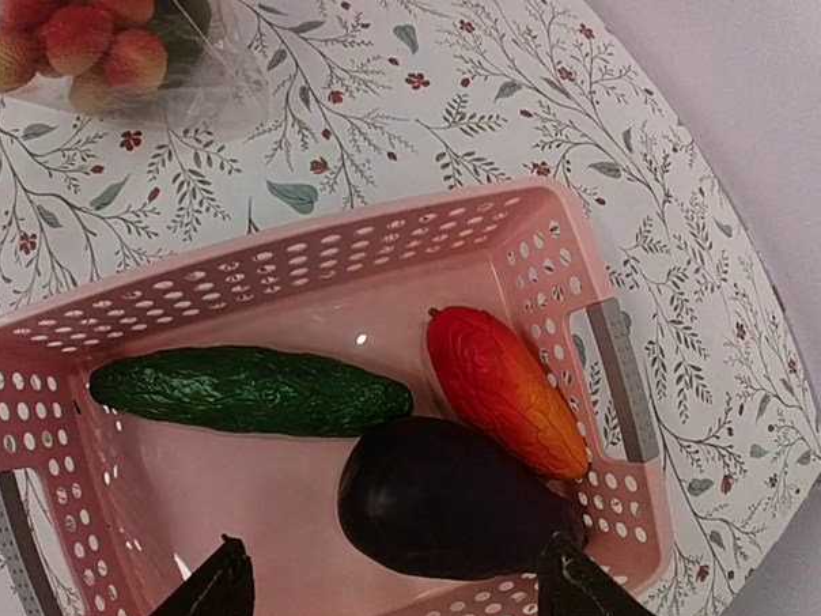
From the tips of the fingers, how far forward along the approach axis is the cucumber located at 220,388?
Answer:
11.0cm
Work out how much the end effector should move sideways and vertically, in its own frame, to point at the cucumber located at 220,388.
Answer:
left: 7.8cm / down: 2.7cm
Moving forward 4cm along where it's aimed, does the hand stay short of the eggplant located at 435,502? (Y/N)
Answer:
Y
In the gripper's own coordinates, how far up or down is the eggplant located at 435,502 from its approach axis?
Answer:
down: 6.3cm
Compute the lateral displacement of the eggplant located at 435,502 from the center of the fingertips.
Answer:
right: 1.9cm
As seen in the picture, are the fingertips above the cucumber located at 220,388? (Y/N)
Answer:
N
